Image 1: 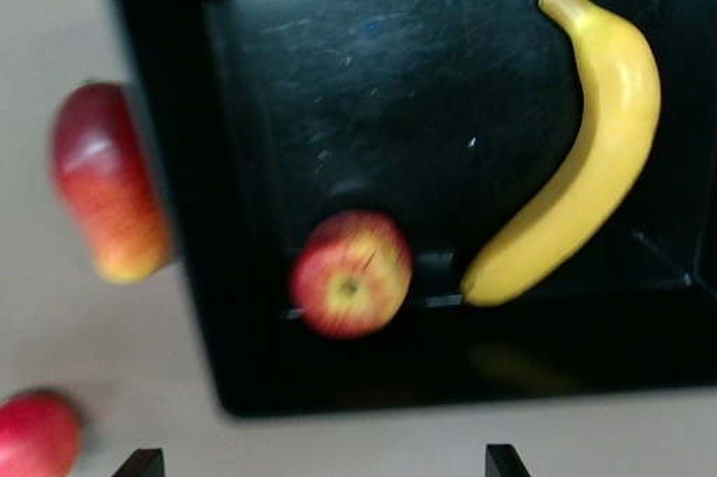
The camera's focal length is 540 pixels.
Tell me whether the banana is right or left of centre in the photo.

Right

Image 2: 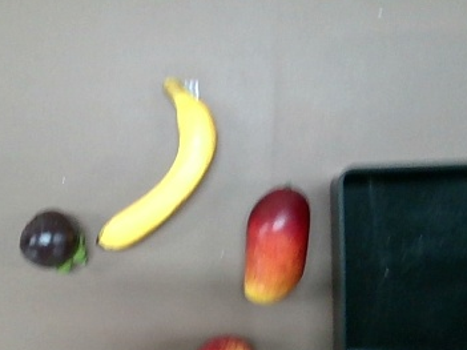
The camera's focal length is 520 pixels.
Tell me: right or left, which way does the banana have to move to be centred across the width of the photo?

Right

